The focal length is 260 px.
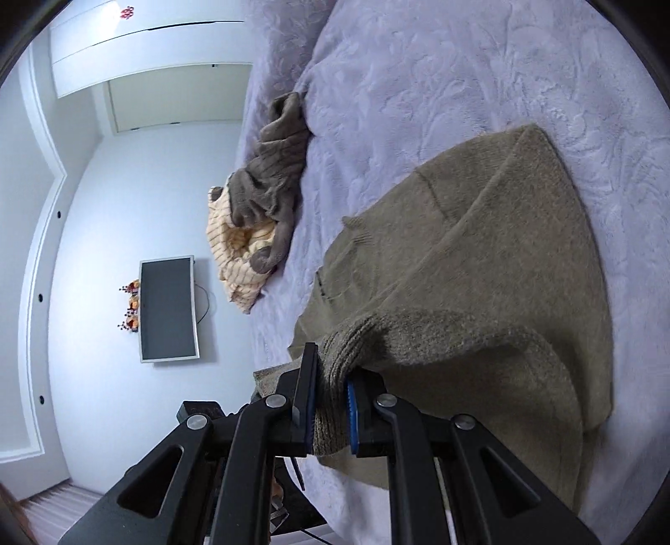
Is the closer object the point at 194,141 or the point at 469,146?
the point at 469,146

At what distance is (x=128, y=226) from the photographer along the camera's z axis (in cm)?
166.3

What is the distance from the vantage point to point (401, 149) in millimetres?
179

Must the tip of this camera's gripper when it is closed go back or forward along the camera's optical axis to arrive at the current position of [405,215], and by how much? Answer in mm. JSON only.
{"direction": "forward", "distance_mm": 42}

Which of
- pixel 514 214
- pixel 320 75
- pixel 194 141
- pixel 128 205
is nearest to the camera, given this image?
pixel 514 214

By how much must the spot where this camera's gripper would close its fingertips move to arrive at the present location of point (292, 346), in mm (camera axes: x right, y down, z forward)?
(-68, 73, 334)

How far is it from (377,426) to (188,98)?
127.90 inches

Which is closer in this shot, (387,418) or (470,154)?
(387,418)

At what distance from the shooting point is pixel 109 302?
1403mm

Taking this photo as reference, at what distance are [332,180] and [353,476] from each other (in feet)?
1.239

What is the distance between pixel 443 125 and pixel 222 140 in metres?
2.931

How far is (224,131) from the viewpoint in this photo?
7.843ft

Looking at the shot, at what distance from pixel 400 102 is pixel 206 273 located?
1864 millimetres

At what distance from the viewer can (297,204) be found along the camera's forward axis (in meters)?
0.439

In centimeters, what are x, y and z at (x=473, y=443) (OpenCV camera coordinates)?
(4.1, 4.4, 5.5)

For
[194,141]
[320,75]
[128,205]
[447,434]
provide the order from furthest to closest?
[194,141] > [128,205] > [320,75] > [447,434]

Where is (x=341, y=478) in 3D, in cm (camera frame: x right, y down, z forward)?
(1.9, 29.2, 31.6)

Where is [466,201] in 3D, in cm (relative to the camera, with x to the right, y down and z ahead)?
(7.3, -4.6, 11.9)

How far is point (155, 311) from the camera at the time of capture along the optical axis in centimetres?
149.8

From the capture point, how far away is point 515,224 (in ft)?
0.311

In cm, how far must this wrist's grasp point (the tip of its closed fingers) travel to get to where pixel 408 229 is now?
10.2

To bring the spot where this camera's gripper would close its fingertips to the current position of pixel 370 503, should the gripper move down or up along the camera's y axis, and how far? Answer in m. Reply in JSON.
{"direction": "down", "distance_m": 0.239}

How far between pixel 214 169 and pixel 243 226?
2107 millimetres

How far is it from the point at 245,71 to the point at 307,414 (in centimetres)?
298.3

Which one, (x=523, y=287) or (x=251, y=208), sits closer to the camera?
(x=523, y=287)

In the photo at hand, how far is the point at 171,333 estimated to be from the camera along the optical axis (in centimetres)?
149.2

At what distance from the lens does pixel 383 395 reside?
0.082m
